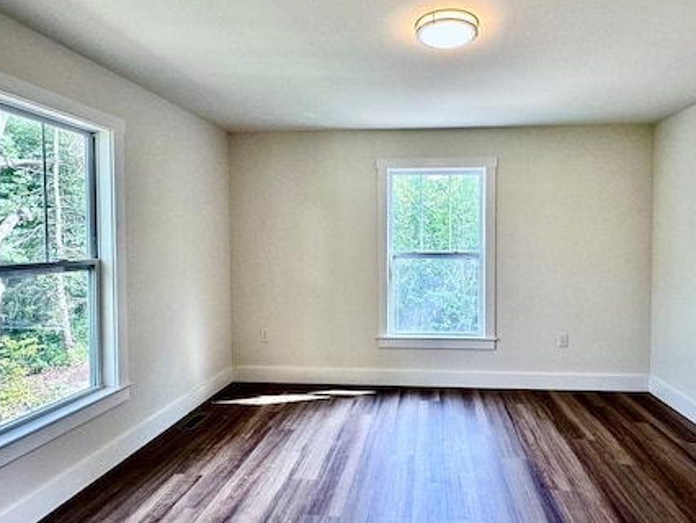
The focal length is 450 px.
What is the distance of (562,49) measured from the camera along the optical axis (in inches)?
86.7

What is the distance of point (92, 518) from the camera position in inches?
93.3

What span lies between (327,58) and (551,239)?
8.30 feet

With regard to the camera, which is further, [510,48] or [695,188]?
[695,188]

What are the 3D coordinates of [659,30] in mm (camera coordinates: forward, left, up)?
(1944, -1467, 1088)

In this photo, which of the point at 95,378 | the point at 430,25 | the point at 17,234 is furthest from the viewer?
the point at 95,378

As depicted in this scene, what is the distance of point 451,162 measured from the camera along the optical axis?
3.97 metres

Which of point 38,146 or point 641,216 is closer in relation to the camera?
point 38,146

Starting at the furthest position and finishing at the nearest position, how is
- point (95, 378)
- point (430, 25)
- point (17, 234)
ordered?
point (95, 378), point (17, 234), point (430, 25)

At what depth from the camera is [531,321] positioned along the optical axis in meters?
3.91

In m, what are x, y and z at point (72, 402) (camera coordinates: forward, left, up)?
(2.67, 1.47, -0.77)

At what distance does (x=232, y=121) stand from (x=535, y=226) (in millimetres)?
2773

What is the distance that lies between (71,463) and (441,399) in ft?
8.34

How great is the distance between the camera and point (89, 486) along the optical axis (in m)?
2.67

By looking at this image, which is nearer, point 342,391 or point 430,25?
point 430,25

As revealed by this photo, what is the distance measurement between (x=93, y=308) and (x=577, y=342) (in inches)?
146

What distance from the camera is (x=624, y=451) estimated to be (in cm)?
271

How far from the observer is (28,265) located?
7.88 ft

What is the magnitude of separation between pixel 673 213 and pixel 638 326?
1.04 meters

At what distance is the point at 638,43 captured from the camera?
2.09m

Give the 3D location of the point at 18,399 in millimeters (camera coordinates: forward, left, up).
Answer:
(2381, 1553, -658)

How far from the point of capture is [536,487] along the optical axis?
2.37 m

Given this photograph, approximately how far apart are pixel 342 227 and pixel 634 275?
265cm
